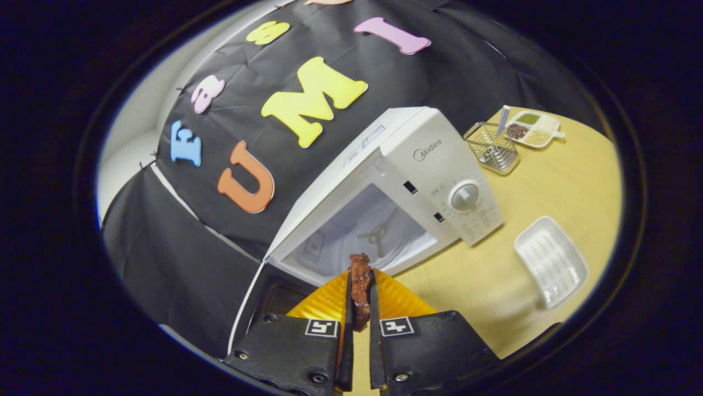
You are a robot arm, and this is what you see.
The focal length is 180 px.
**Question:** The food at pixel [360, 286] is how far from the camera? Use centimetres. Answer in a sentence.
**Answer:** Measured from the camera, the food at pixel [360, 286] is 10.6 cm away.

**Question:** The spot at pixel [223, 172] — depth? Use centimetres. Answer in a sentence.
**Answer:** Along the camera's viewing axis, the spot at pixel [223, 172] is 66.4 cm out.

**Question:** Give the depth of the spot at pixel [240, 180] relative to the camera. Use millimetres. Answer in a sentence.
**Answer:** The estimated depth of the spot at pixel [240, 180] from the camera is 682 mm.

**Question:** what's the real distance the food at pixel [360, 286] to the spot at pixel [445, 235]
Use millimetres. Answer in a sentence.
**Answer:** Taking depth into account, the food at pixel [360, 286] and the spot at pixel [445, 235] are 229 mm apart.

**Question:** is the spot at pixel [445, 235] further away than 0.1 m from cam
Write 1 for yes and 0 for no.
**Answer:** 1

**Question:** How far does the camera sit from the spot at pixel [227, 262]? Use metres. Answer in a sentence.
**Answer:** In camera coordinates, the spot at pixel [227, 262] has a depth of 0.604 m.

